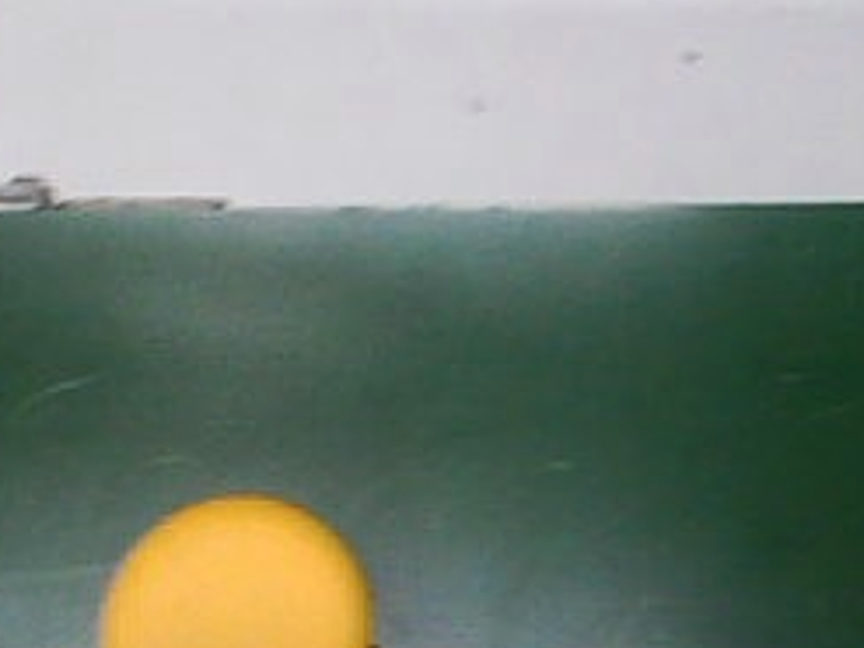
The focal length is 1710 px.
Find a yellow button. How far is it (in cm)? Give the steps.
Pixel: (236, 618)
Edges: (103, 632), (372, 632)
Apparent size = 372 - 103 = 269 px
Real size ≈ 3.7 cm
Depth = focal length · real size / apparent size = 1710 · 3.7 / 269 = 23.5 cm
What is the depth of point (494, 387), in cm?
32.2
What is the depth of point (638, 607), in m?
0.314
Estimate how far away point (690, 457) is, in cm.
32.2
